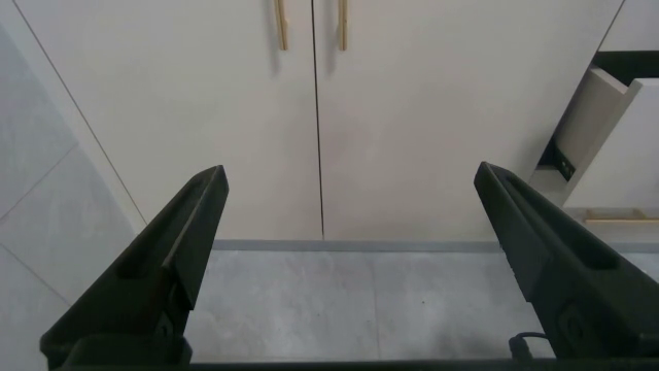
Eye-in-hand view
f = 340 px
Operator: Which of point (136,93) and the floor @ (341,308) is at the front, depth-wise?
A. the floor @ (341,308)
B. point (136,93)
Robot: B. point (136,93)
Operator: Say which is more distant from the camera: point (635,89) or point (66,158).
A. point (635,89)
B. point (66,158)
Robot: B. point (66,158)
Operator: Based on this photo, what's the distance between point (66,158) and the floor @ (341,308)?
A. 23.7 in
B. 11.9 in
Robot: A. 23.7 in
